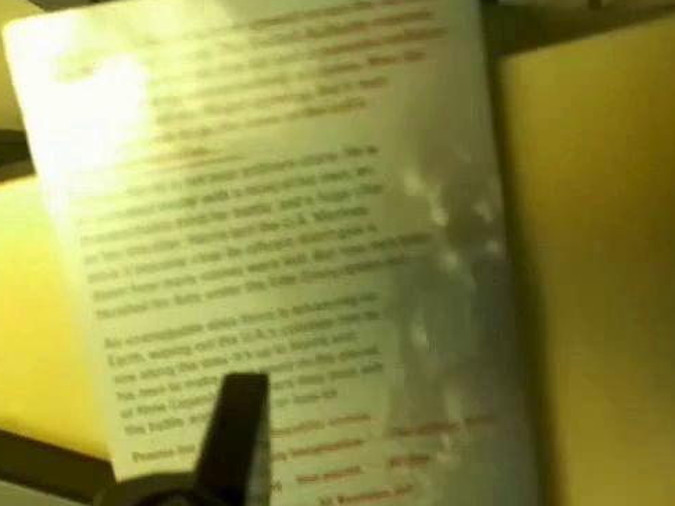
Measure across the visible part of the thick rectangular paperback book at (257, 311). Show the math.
True size ≈ 10.2 cm
Opposite edges: (88, 337), (511, 273)
Size in the image = sqrt((511 - 88)^2 + (337 - 273)^2) = 428 px
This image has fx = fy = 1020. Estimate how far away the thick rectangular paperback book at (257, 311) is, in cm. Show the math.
Depth = focal length * true size / size in the image = 1020 * 10.2 / 428 = 24.3 cm
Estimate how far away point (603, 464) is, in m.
0.290
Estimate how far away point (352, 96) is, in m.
0.229
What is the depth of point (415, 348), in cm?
24.9
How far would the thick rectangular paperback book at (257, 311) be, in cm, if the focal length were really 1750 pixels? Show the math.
Depth = focal length * true size / size in the image = 1750 * 10.2 / 428 = 41.7 cm
